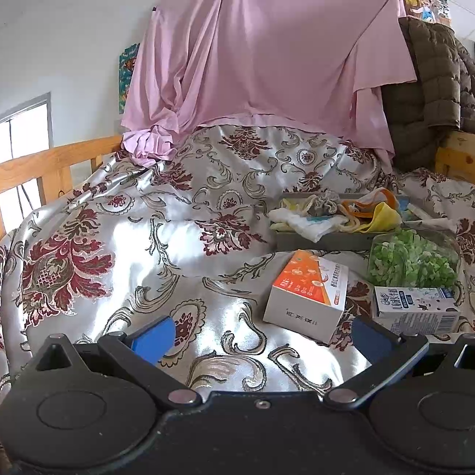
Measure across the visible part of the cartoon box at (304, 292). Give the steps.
True size ~ 7.6 cm
Edges: (274, 282), (344, 307)
Size in the image = sqrt((344 - 274)**2 + (307 - 282)**2) = 74 px
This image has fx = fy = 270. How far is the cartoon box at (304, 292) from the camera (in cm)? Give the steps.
Depth = focal length * true size / size in the image = 270 * 7.6 / 74 = 27.7 cm
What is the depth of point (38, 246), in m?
0.283
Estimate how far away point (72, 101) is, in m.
1.043
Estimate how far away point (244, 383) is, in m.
0.190
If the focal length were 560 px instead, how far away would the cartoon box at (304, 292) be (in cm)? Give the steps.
Depth = focal length * true size / size in the image = 560 * 7.6 / 74 = 57.5 cm
